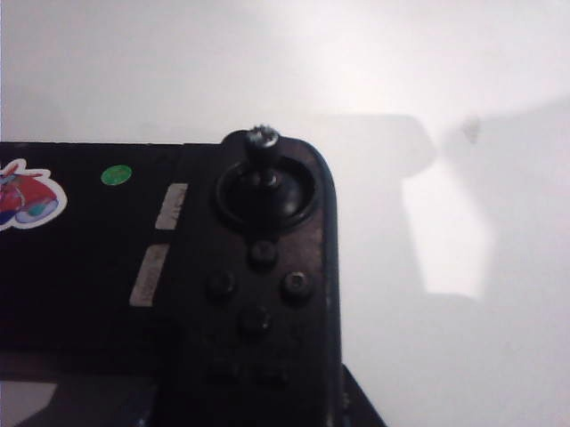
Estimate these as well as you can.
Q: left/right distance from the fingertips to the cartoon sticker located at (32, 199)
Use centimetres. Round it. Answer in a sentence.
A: The sideways correction needed to align the end effector with the cartoon sticker located at (32, 199) is 8 centimetres left.
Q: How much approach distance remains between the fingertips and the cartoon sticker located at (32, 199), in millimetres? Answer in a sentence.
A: The forward distance from the fingertips along the approach axis to the cartoon sticker located at (32, 199) is 52 millimetres.
